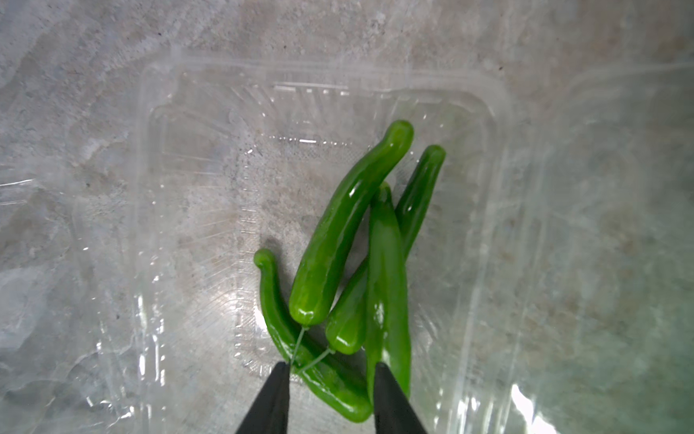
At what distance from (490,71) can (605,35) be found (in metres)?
0.05

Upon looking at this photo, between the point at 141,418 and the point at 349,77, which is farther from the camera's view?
the point at 141,418

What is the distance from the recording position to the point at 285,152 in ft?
0.49

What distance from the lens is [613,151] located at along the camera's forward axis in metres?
0.14

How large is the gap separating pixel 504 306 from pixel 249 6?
0.21 meters

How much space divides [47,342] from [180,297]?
0.346ft

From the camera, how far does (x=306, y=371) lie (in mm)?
143

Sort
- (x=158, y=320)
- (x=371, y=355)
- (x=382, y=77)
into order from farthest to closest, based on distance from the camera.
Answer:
(x=158, y=320)
(x=382, y=77)
(x=371, y=355)

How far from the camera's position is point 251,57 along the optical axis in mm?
146

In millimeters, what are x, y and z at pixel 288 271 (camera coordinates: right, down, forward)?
(-35, 30, 157)

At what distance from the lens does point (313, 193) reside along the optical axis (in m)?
0.15

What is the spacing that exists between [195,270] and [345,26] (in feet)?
0.51

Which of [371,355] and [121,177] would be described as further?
[121,177]

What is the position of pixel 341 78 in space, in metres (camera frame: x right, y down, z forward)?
(-0.004, -0.069, 0.144)

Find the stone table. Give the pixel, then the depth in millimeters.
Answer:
(73, 47), 152 millimeters

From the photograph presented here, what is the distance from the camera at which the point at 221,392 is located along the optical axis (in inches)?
6.62

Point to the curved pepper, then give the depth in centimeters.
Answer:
(272,300), 14.9 centimeters

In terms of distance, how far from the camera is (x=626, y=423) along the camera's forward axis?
153 mm

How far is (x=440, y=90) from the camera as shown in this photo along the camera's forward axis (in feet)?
0.46

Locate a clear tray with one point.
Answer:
[323, 70]
